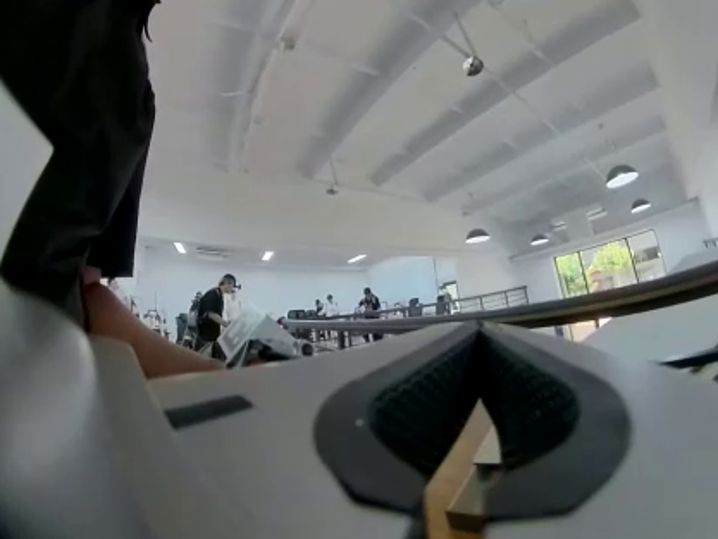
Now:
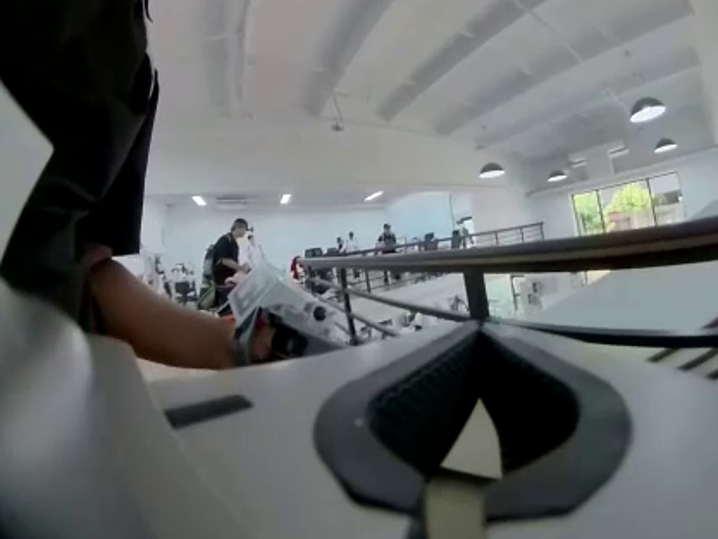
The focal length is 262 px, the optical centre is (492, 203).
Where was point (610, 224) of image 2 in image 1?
[593, 284]
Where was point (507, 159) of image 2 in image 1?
[491, 224]
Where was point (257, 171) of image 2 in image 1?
[247, 226]
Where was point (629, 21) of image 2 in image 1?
[601, 97]
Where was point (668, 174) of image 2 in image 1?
[646, 232]
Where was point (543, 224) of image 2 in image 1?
[526, 288]
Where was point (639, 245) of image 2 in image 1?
[624, 298]
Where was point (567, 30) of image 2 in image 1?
[547, 107]
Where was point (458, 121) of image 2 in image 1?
[446, 188]
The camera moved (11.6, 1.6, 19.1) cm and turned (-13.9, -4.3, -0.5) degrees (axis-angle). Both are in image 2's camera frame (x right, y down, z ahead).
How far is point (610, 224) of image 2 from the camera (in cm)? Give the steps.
In image 1: (593, 284)
Lens distortion: small
With the camera's turn undone = (593, 284) rotated by (13.9, 4.3, 0.5) degrees = (611, 220)
Disparity in y = 220 - 224 = -4 px, too small to triangulate
Depth by eye: about 567.8 cm
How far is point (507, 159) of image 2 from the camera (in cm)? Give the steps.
In image 1: (491, 224)
Lens distortion: small
With the camera's turn undone = (491, 224) rotated by (13.9, 4.3, 0.5) degrees = (511, 160)
Disparity in x = 511 - 507 = 4 px, too small to triangulate
Depth by eye: about 612.5 cm
